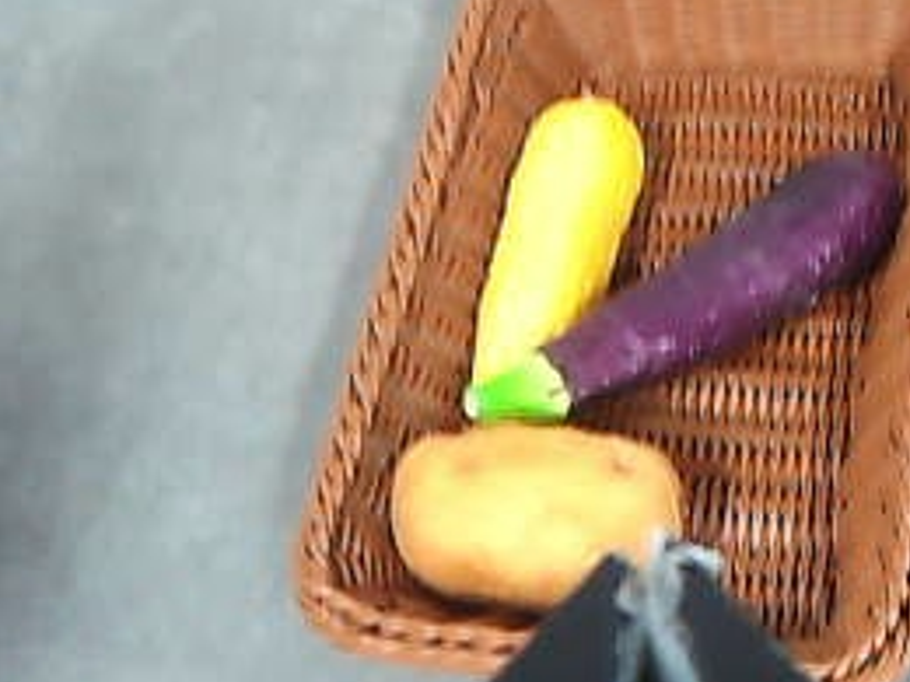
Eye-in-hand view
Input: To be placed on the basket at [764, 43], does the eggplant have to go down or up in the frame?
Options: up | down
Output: up
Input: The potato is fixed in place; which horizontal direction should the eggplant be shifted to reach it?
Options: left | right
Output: left
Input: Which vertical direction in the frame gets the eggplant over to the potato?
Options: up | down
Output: down
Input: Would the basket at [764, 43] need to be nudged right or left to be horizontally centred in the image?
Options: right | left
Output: left
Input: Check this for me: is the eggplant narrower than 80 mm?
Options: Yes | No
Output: Yes
